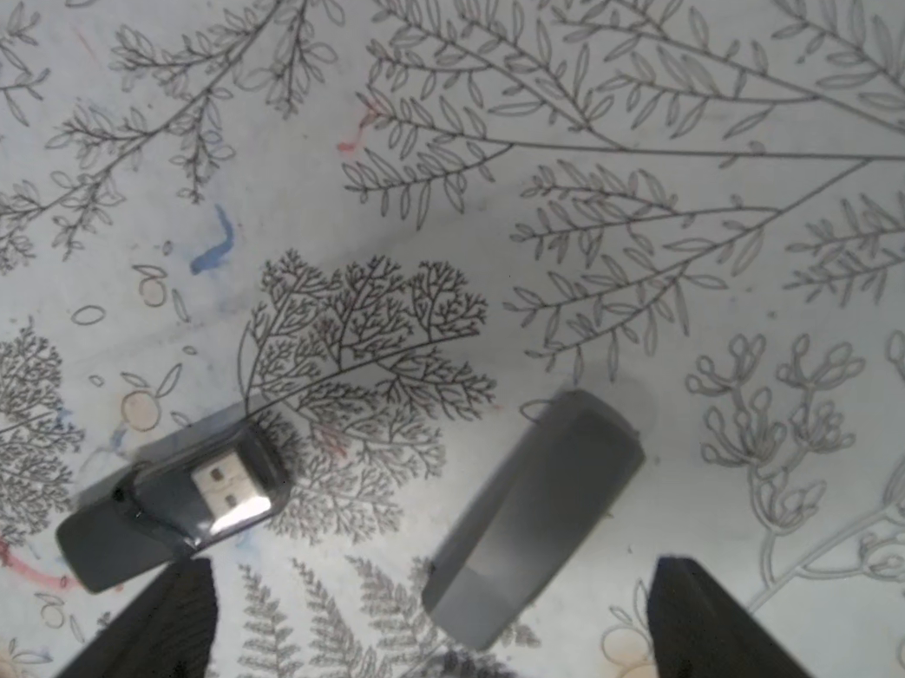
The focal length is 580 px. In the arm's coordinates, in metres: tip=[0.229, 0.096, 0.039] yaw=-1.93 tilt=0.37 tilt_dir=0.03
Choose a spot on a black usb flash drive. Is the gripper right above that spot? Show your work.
Black usb flash drive: pixel (171, 508)
Going straight down, the gripper lands at: (455, 498)
Offset right in the picture: about -0.059 m
Offset up in the picture: about -0.003 m
Picture right, in the arm's axes = (cos(yaw), sin(yaw)) = (cos(-1.93), sin(-1.93)) = (-0.352, -0.936)
Picture up, in the arm's axes = (-sin(yaw), cos(yaw)) = (0.936, -0.352)
Move = offset right * picture right + offset up * picture up = -0.059 * (-0.352, -0.936) + (-0.003) * (0.936, -0.352) = (0.018, 0.056) m
Target = tip + move = (0.229, 0.096) + (0.018, 0.056) = (0.247, 0.152) m
Length of the move = sqrt(0.018^2 + 0.056^2) = 0.059 m
Lined up (within 0.02 m)? 0.059 >= 0.02, so no
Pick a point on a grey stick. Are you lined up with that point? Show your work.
Grey stick: pixel (535, 516)
Going straight down, the gripper lands at: (455, 498)
Offset right in the picture: about 0.017 m
Offset up in the picture: about 0.001 m
Picture right, in the arm's axes = (cos(yaw), sin(yaw)) = (cos(-1.93), sin(-1.93)) = (-0.352, -0.936)
Picture up, in the arm's axes = (-sin(yaw), cos(yaw)) = (0.936, -0.352)
Move = offset right * picture right + offset up * picture up = 0.017 * (-0.352, -0.936) + 0.001 * (0.936, -0.352) = (-0.005, -0.016) m
Target = tip + move = (0.229, 0.096) + (-0.005, -0.016) = (0.224, 0.080) m
Length of the move = sqrt((-0.005)^2 + (-0.016)^2) = 0.017 m
Lined up (within 0.02 m)? 0.017 < 0.02, so yes
